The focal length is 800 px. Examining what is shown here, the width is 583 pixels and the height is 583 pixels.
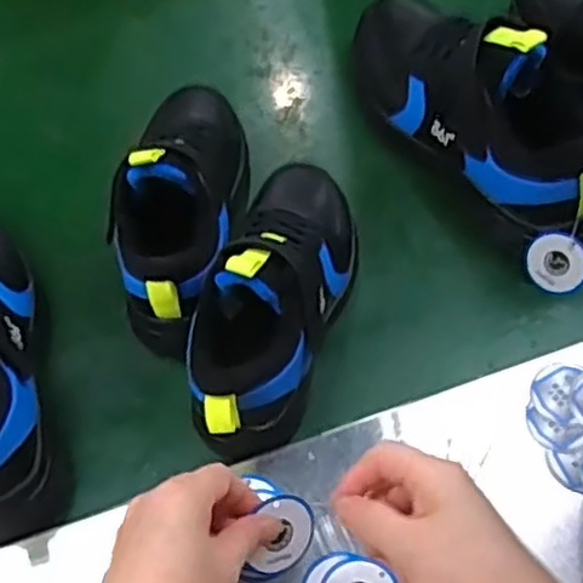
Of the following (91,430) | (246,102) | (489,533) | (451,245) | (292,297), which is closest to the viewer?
(489,533)

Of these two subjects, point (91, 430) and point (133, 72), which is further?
point (133, 72)

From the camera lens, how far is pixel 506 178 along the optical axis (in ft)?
1.930

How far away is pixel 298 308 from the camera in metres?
0.515

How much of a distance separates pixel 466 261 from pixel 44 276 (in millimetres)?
336

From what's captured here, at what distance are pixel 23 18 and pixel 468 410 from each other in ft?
1.825

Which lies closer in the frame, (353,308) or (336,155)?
(353,308)

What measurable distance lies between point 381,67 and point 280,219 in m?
0.191

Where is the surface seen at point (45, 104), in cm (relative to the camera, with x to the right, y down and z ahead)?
(-21.6, -16.2, 74.8)

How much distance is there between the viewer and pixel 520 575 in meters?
0.337

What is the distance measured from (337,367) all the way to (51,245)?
0.259m

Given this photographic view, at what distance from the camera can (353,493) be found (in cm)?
40.4

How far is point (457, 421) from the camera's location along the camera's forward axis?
64.2cm

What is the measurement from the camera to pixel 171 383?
585mm

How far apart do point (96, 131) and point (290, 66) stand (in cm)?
18.2

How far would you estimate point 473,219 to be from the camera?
0.664 m

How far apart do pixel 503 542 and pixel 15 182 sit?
53.1 centimetres

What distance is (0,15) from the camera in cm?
81.3

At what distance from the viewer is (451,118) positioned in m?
0.617

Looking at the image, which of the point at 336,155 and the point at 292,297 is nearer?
the point at 292,297

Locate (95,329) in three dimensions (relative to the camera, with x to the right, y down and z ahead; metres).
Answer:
(-0.149, 0.030, 0.620)

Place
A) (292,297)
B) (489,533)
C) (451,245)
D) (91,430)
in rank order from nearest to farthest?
(489,533) → (292,297) → (91,430) → (451,245)

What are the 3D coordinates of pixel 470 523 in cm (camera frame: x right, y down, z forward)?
(8.3, 10.6, 35.3)
